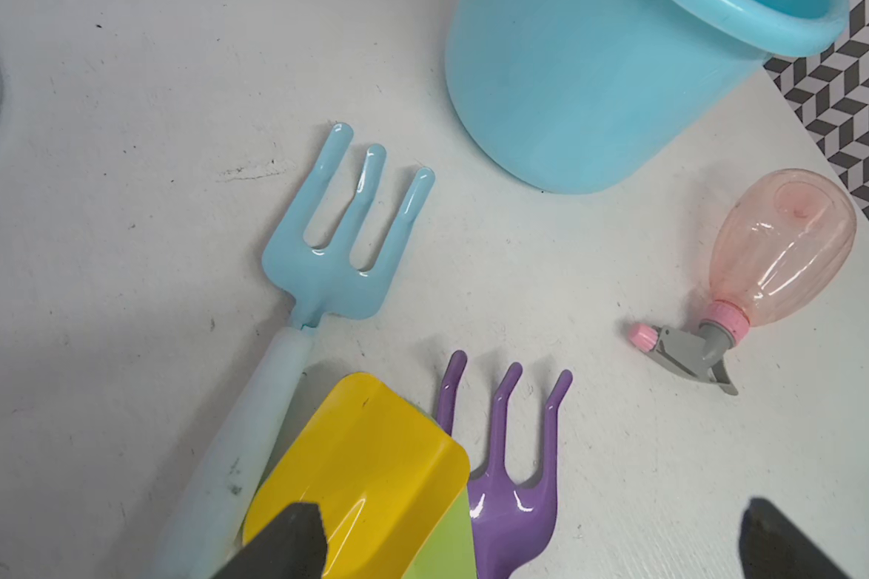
In the pointing direction, the distance still to close between the jaws and the bucket at x=607, y=34 is 19 centimeters.
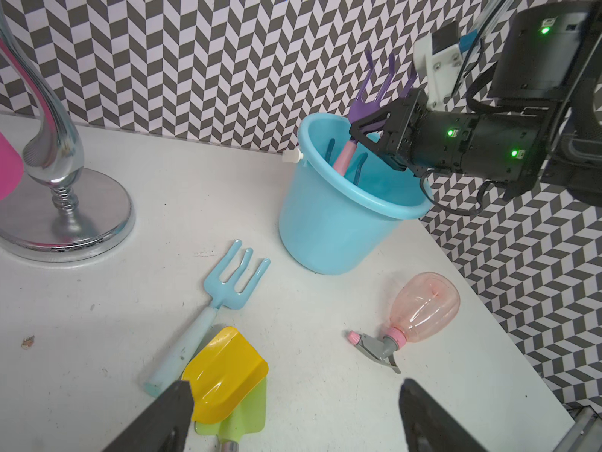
In the pointing direction, the distance still to close between the jaws and the bucket at x=339, y=217 is 26 centimeters.
